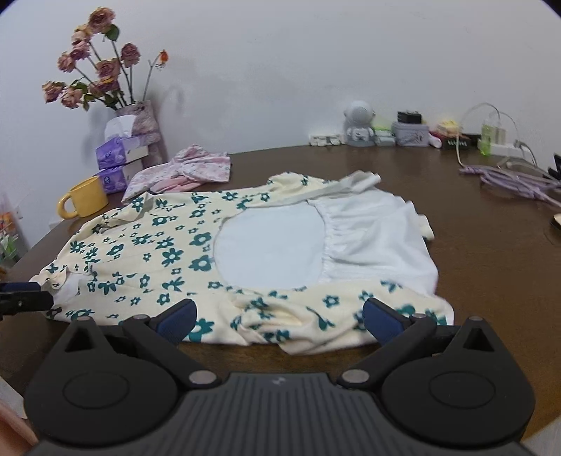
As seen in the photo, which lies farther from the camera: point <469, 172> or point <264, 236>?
point <469, 172>
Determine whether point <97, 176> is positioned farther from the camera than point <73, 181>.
No
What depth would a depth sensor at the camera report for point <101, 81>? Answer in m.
0.507
